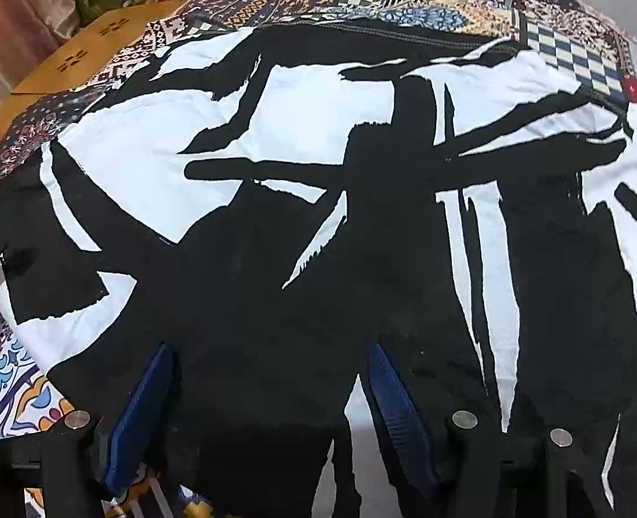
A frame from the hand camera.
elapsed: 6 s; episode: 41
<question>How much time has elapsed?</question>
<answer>6 seconds</answer>
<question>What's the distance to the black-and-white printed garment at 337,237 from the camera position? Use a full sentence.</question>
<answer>Seen from the camera, the black-and-white printed garment at 337,237 lies at a depth of 0.131 m.</answer>
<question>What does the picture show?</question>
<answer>A black-and-white printed cloth item, possibly a garment, is spread over a colorful patterned cloth, with black and blue gripper parts at the bottom edge.</answer>
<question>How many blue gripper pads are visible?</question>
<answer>Two</answer>
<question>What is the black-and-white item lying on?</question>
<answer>It is lying on a colorful cloth with many different patterns.</answer>
